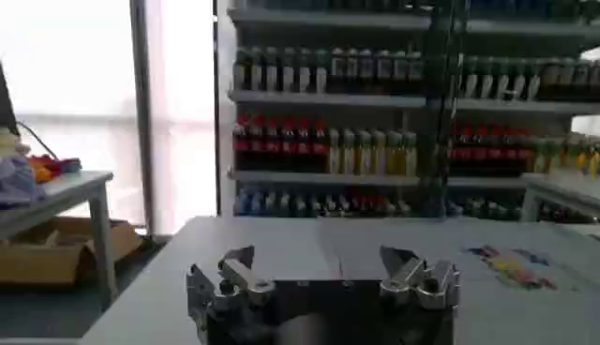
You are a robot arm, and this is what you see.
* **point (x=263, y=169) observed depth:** 4.7 ft
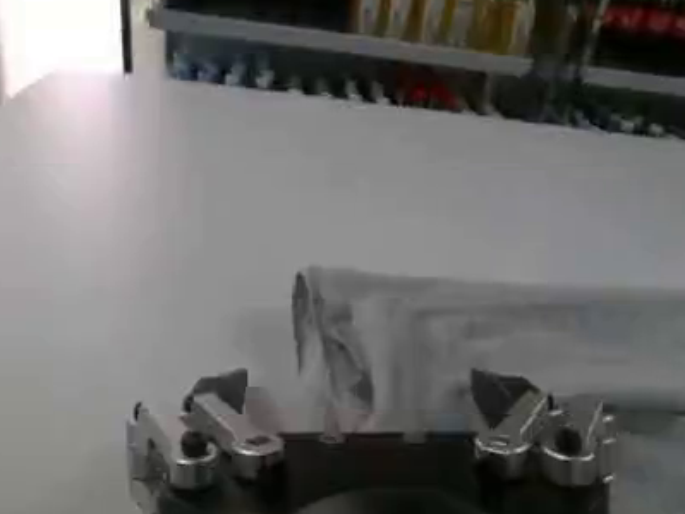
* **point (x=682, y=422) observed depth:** 0.8 ft
